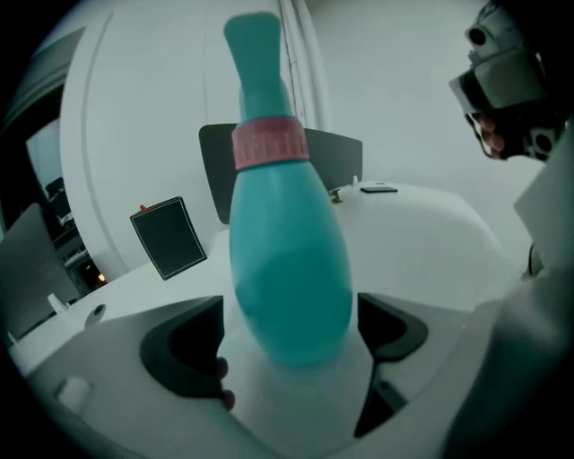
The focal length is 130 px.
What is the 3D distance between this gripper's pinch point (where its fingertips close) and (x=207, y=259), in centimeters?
19.3

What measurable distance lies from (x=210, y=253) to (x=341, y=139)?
2.061ft

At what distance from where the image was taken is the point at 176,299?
0.14m

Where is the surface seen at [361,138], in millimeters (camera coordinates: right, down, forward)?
(456, -561, 692)

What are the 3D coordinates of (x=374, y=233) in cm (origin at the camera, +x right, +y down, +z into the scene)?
(17.0, 1.1, 24.2)

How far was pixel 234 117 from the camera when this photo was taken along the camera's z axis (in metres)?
0.44

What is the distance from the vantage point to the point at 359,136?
0.69 meters

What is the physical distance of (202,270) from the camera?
196mm

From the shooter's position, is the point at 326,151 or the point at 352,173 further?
the point at 352,173

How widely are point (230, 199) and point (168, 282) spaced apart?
22.0 centimetres

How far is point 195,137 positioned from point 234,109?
204mm

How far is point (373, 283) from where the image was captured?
143mm

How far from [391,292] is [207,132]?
0.41 meters

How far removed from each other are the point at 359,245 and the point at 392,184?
28.71 inches

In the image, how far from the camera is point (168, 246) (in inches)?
6.60

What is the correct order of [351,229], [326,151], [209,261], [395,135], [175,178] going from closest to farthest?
[209,261] < [351,229] < [175,178] < [326,151] < [395,135]

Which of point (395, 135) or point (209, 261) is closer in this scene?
point (209, 261)

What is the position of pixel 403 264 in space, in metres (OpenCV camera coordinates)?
(0.166, 0.054, 0.158)

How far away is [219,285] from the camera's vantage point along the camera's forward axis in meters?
0.17

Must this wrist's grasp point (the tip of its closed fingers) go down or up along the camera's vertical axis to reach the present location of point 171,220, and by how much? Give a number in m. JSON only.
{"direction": "up", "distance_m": 0.065}

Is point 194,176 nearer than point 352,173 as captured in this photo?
Yes

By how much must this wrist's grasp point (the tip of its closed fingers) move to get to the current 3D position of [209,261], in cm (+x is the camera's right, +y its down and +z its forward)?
(-15.0, 0.6, 10.8)

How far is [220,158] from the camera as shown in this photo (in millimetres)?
262

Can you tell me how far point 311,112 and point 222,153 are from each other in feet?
2.02

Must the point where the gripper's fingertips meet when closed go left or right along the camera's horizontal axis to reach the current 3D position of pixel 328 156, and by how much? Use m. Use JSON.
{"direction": "right", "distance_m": 0.149}

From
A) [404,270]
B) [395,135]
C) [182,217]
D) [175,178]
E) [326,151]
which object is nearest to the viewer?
[404,270]

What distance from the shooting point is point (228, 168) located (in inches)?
11.08
